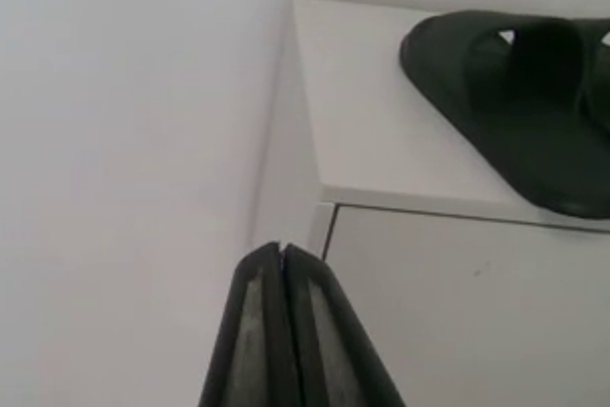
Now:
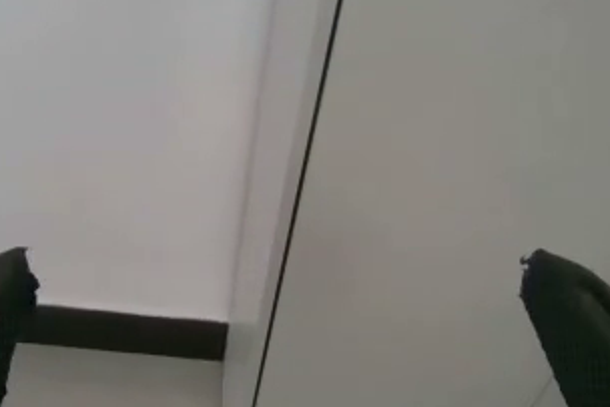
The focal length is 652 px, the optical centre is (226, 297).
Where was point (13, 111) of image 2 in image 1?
[18, 322]
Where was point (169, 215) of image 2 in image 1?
[158, 396]
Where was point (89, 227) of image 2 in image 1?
[86, 403]
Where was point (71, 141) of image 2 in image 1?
[70, 343]
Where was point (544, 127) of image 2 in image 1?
out of view
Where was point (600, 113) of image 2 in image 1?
out of view
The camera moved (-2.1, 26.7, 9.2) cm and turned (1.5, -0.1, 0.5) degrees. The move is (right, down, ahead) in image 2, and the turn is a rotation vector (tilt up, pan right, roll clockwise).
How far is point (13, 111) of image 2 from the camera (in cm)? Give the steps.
Match in image 1: (18, 322)
Lens distortion: small
Without the rotation = (18, 322) rotated by (-1.5, 0.1, -0.5) degrees = (19, 341)
Parallax in y = 341 - 111 = 230 px
Pixels from centre = 341 - 297 = 44 px
Depth = (focal length · move down - pixels from centre · move ahead) / parallax = (652 · 26.7 - 44 · 9.2) / 230 = (17408.4 - 404.8) / 230 = 17003.6 / 230 = 73.9 cm
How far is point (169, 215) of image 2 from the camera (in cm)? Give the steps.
Match in image 1: (158, 396)
Lens distortion: small
Without the rotation = (158, 396) rotated by (-1.5, 0.1, -0.5) degrees = (160, 414)
Parallax in y = 414 - 215 = 199 px
Pixels from centre = 414 - 297 = 117 px
Depth = (focal length · move down - pixels from centre · move ahead) / parallax = (652 · 26.7 - 117 · 9.2) / 199 = (17408.4 - 1076.4) / 199 = 16332 / 199 = 82.1 cm
